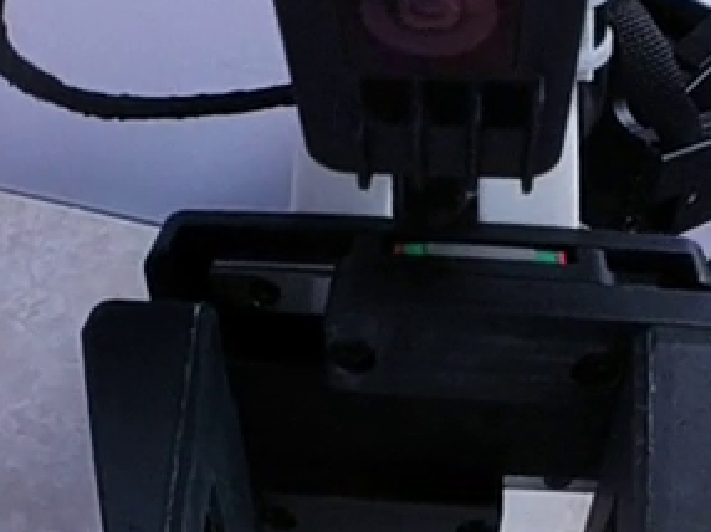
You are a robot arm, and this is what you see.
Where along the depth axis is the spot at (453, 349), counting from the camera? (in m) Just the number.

0.138

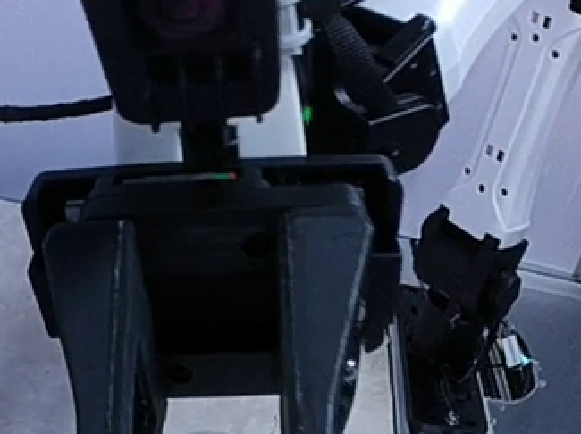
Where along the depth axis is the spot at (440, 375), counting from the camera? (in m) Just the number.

0.535

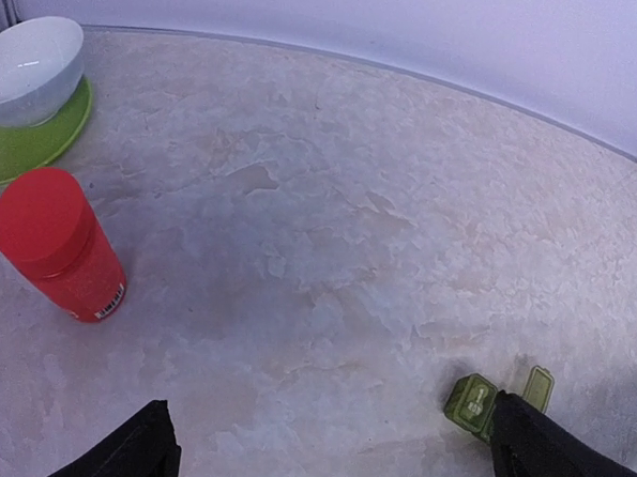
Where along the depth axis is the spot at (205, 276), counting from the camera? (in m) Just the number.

0.261

